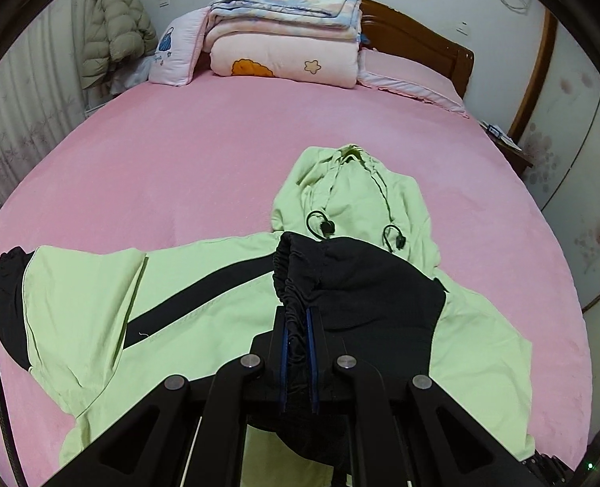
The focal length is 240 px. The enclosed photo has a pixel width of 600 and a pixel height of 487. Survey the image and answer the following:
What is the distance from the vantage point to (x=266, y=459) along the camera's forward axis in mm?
155

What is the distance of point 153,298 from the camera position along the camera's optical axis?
0.23 metres

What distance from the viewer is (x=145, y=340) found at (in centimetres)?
20.3

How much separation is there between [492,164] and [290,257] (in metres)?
0.89

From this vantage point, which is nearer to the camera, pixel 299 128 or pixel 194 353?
pixel 194 353

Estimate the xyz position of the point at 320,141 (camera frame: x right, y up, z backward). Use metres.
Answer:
(0.046, 0.224, -0.507)

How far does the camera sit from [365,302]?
13.4 centimetres

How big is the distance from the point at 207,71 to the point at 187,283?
1116 mm

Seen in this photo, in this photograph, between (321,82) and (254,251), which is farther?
(321,82)

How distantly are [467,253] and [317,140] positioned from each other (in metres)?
0.39

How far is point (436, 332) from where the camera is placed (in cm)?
24.6

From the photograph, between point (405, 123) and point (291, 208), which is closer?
point (291, 208)

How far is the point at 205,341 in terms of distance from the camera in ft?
0.72

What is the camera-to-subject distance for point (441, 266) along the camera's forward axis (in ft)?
1.06

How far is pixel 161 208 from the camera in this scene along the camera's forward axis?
1.118 ft

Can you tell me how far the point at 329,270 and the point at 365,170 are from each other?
1.005 feet

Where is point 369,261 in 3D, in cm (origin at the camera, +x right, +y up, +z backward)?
(4.2, -1.1, -14.2)
